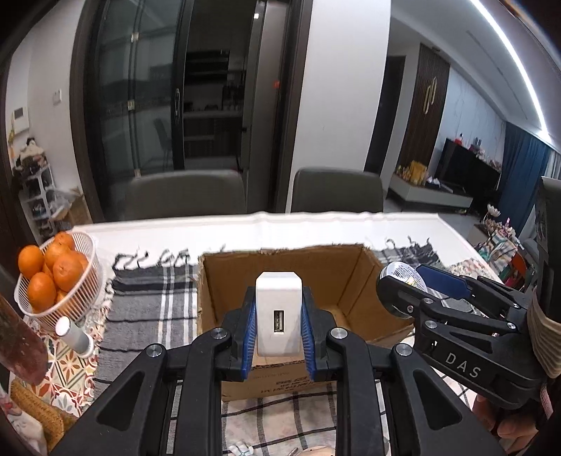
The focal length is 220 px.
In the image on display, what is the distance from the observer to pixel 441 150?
233.0 centimetres

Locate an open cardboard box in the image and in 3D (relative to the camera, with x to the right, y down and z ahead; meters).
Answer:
(350, 266), at (0.112, 0.043, 0.320)

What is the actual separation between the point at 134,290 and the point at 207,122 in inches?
118.94

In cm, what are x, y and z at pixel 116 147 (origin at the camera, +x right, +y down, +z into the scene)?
(-113.0, -63.5, 109.6)

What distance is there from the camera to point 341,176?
704 millimetres

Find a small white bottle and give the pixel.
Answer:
(73, 336)

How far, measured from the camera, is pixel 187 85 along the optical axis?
8.195ft

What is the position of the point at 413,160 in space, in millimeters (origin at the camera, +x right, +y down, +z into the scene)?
(1853, -1071, 2378)

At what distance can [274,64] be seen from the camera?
1125mm

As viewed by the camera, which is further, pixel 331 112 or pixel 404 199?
pixel 404 199

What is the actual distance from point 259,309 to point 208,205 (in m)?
0.542

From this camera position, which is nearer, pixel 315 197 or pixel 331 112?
pixel 315 197

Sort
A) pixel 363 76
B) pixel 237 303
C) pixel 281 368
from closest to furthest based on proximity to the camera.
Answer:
1. pixel 281 368
2. pixel 237 303
3. pixel 363 76

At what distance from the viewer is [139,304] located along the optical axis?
1.084 ft

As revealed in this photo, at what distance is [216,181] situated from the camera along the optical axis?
22.51 inches

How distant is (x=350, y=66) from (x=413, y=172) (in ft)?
5.731

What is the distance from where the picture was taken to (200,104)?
2.750 m

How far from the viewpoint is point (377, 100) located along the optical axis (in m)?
1.184

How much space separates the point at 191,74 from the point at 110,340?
3.477m

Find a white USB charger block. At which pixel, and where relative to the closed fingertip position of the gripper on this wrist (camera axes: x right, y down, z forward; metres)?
(278,312), offset (0.001, -0.001, -0.037)
